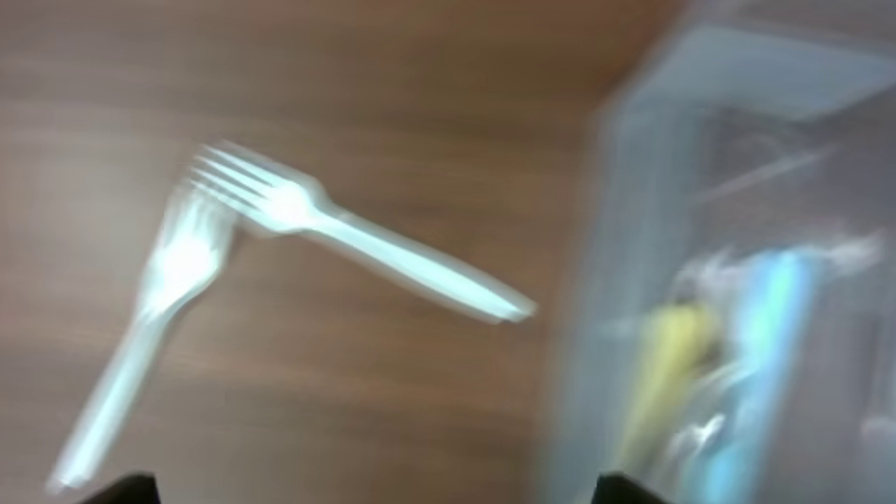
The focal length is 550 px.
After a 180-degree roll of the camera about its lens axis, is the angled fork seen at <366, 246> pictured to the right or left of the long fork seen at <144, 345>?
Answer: Left
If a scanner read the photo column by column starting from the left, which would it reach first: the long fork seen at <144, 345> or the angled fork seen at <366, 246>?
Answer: The long fork
